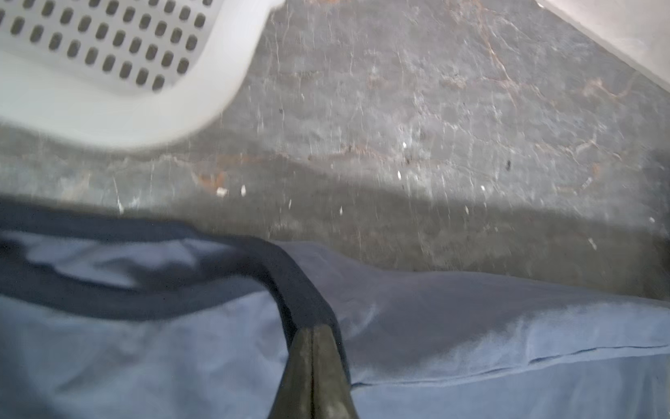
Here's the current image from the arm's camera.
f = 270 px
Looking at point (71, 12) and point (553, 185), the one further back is point (553, 185).
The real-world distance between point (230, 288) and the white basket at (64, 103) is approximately 0.144 m.
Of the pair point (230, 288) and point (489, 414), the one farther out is point (489, 414).
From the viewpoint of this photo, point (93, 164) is 0.151 m away.
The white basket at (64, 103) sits 0.145 m from the camera.
